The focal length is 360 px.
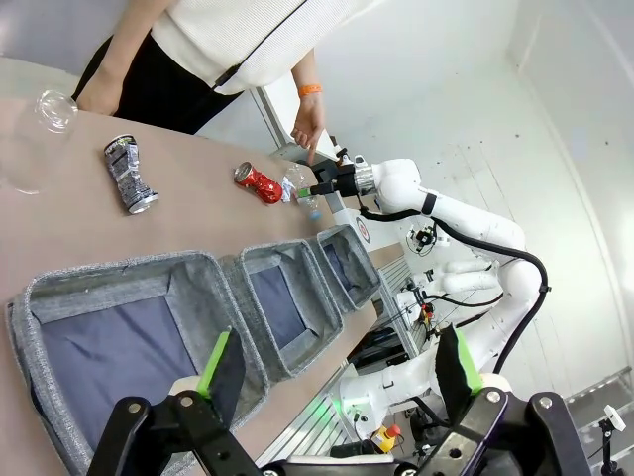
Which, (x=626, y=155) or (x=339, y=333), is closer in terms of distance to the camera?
(x=339, y=333)

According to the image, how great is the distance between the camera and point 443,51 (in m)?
2.770

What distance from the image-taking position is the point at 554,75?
8.315ft

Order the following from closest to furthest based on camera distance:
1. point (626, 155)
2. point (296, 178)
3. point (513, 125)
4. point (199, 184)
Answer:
point (199, 184) → point (296, 178) → point (626, 155) → point (513, 125)

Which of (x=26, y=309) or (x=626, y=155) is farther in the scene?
(x=626, y=155)

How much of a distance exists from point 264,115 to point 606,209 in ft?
10.300

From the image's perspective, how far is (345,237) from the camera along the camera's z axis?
1.102m

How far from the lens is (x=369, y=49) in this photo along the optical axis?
2.447 m

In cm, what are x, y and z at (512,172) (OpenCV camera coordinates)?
(191.9, -72.4, 322.3)

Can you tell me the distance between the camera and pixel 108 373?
34.0 cm

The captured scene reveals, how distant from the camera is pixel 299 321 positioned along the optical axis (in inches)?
29.96

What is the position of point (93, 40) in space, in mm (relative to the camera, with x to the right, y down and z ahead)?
(-1159, -1034, 1345)

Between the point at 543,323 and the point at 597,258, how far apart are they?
87.7 cm

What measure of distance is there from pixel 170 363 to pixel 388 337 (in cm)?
210.7

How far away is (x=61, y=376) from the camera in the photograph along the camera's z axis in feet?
0.935

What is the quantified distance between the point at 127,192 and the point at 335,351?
608 millimetres

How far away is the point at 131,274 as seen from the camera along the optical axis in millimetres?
391

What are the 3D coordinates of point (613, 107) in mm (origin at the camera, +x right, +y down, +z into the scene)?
(2250, -1052, 1957)

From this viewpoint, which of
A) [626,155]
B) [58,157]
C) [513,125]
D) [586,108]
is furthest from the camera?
[513,125]

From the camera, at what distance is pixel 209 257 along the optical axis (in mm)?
468

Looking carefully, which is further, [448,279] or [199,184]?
[448,279]

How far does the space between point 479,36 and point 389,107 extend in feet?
4.075

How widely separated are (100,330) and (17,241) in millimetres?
144
